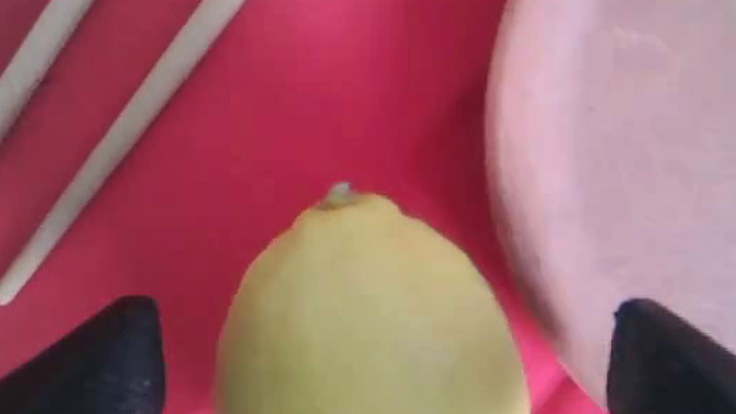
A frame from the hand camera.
* **fingertips → the lemon @ [373, 365]:** 0.016 metres.
* **lateral move to align with the brown plate @ [682, 98]:** 0.058 metres right.
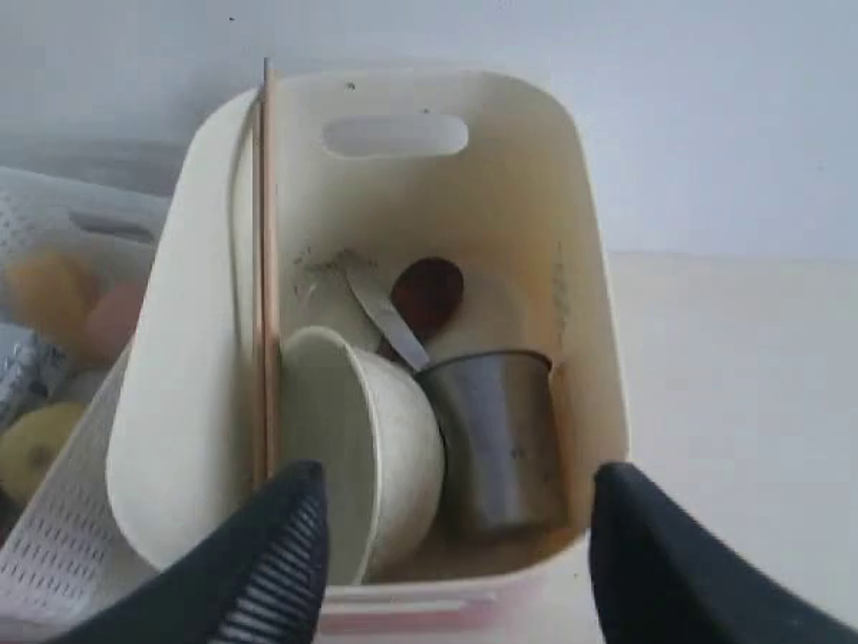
* **fingertips → the metal knife @ [383, 323]:** 0.307 metres.
* **lateral move to align with the dark wooden spoon @ [428, 294]:** 0.014 metres left.
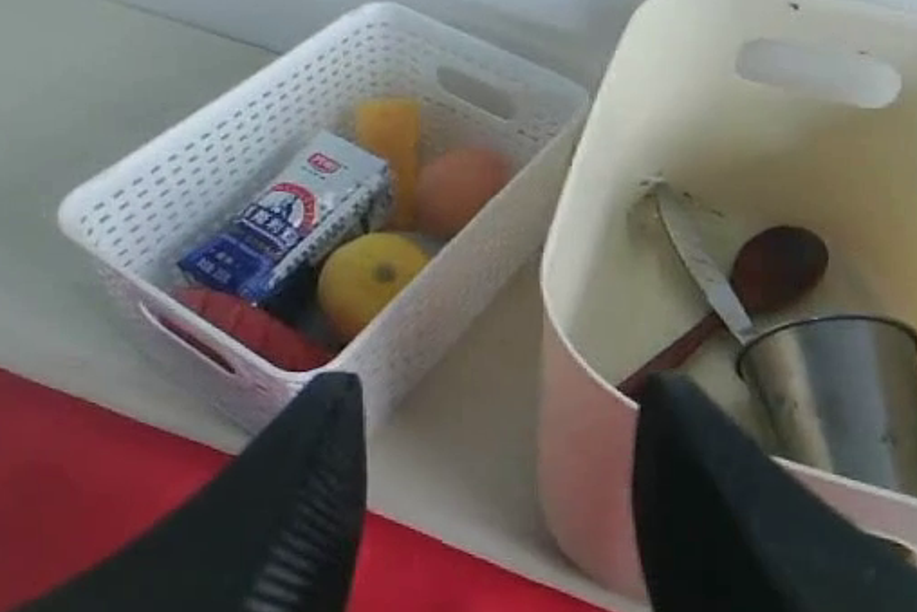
* **fingertips → the steel cup @ [843, 394]:** 0.270 metres.
* **lateral move to align with the metal knife @ [697, 266]:** 0.109 metres right.
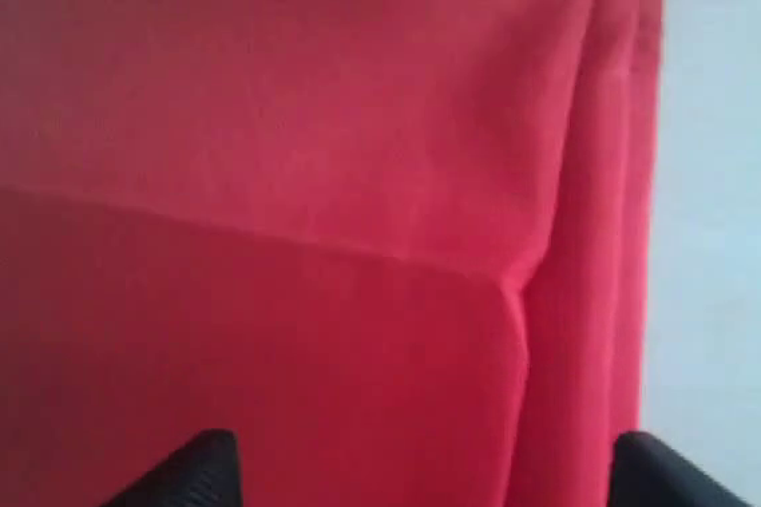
* **fingertips → the cloth @ [264, 199]:** 0.096 metres.
